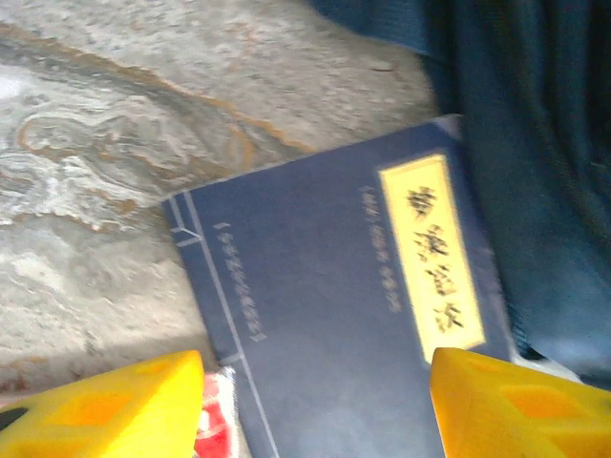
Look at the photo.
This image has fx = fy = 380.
**Question:** Do you think the book at pixel <334, 315> or the spot at pixel <29, 176> is closer to the camera?
**Answer:** The spot at pixel <29, 176>

**Question:** Find the depth of the spot at pixel <169, 345>.
**Answer:** Roughly 144 millimeters

**Question:** Taking depth into account, what's the distance between the book at pixel <334, 315> and the spot at pixel <169, 345>?
**Answer:** Roughly 66 millimeters

**Question:** At what distance from the camera does the spot at pixel <69, 277> appear?
**Answer:** Roughly 130 millimeters

**Question:** How far from the spot at pixel <353, 210> is the spot at pixel <69, 277>?
**Answer:** Roughly 107 millimeters

